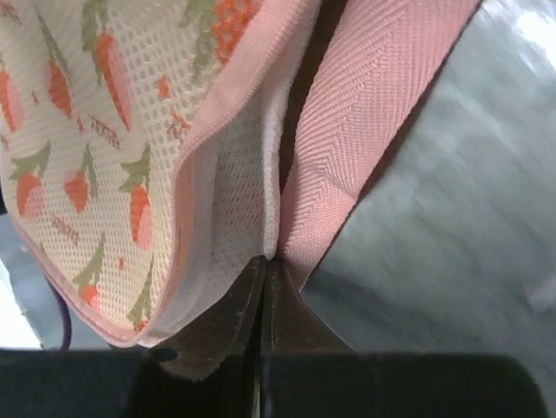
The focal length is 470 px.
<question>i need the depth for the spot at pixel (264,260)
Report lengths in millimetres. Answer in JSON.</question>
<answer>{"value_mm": 139}</answer>
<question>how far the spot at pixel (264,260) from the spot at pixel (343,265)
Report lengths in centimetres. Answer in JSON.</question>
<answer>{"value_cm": 2.4}</answer>
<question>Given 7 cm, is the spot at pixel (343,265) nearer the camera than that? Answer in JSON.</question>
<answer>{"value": false}</answer>
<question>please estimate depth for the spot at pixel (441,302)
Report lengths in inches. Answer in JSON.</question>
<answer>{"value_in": 4.2}</answer>
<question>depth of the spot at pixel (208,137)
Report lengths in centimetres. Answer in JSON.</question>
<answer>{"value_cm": 10.8}</answer>
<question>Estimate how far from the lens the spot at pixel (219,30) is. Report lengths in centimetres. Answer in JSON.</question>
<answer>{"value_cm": 9.6}</answer>
